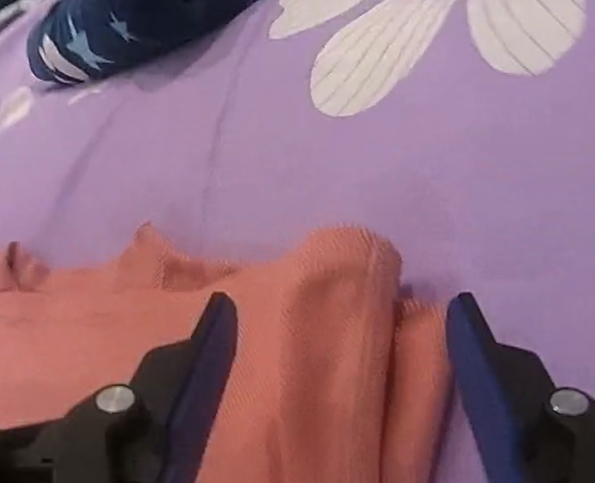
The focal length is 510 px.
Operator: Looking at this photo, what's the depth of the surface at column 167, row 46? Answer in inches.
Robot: ~12.5 inches.
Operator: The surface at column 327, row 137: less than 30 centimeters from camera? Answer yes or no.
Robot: Yes.
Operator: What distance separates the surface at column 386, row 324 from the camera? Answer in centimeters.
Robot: ~14.0 centimeters.
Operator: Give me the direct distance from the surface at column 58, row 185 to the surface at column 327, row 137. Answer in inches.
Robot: ~7.9 inches.
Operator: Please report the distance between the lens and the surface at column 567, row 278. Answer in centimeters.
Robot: ~12.8 centimeters.
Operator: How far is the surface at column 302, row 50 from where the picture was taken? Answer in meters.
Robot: ~0.246 meters.
